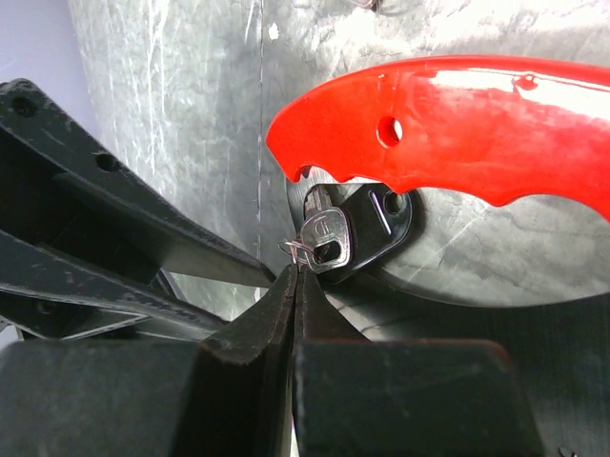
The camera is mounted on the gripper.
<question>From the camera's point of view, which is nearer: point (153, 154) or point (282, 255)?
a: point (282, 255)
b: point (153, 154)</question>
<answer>a</answer>
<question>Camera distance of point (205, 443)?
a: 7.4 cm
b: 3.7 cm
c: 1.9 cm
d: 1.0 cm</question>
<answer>b</answer>
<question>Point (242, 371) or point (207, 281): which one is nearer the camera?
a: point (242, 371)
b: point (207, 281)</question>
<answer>a</answer>
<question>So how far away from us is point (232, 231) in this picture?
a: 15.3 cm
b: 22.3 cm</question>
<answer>b</answer>
